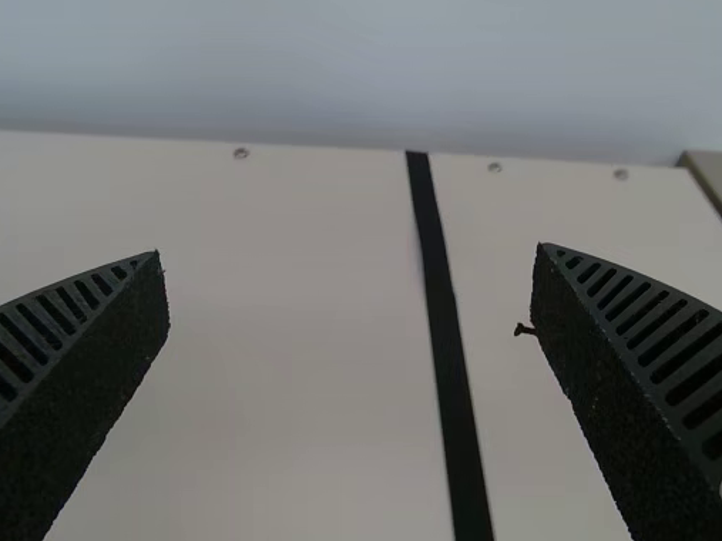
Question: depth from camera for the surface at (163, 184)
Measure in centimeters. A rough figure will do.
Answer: approximately 50 cm

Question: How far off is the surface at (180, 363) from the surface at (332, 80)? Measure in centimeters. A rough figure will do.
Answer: approximately 32 cm

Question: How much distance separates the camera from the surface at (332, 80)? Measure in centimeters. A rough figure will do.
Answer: approximately 56 cm

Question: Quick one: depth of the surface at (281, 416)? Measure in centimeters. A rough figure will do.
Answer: approximately 36 cm

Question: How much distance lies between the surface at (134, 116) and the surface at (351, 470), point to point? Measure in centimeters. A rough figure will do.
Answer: approximately 43 cm

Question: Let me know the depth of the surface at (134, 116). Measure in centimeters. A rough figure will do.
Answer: approximately 57 cm

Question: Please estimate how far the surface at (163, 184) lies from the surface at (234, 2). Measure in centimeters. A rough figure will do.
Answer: approximately 18 cm

